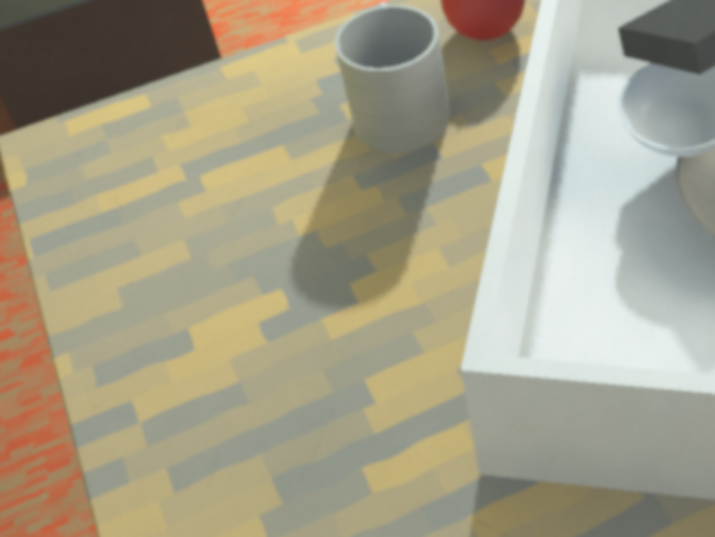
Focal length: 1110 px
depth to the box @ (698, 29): 0.812 metres
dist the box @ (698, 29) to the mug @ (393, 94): 0.245 metres
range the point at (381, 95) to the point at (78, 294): 0.282 metres
